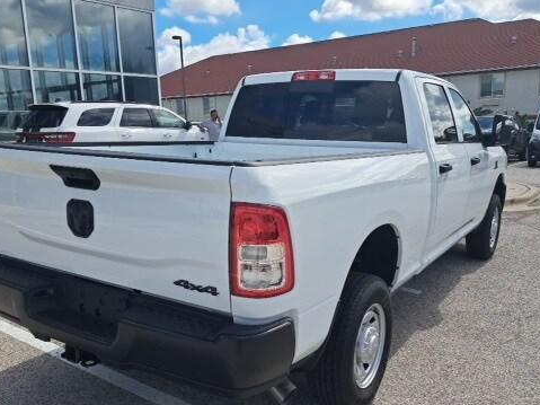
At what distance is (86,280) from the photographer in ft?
8.82

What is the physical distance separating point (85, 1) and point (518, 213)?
38.0 feet

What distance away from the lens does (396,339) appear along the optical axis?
4011mm

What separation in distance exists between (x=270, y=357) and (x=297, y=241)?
48 centimetres

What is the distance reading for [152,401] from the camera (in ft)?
10.4

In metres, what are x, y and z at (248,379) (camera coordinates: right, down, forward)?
(-0.09, 0.72, 2.15)

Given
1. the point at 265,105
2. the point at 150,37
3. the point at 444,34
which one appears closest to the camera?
the point at 265,105

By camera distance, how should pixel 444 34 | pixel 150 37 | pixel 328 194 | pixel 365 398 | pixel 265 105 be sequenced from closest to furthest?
pixel 328 194
pixel 365 398
pixel 265 105
pixel 150 37
pixel 444 34

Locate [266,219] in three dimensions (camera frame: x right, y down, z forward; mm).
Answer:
(-14, 68, 2130)

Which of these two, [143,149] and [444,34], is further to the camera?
[444,34]

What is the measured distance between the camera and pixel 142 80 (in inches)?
621

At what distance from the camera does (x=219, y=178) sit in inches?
83.8

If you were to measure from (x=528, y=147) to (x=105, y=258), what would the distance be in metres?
17.8

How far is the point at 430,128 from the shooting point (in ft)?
13.2

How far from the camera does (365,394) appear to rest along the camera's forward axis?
2.99m

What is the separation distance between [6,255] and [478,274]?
4509 millimetres

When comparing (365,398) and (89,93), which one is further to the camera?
(89,93)

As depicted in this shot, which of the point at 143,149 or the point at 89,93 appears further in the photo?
the point at 89,93

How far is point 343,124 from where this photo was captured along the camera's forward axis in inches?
161

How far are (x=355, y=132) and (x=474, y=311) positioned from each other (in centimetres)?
189

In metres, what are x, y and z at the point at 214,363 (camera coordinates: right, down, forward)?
(-0.22, 0.65, 2.12)

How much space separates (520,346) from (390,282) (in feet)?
3.96

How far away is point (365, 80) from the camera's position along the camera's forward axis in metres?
4.10
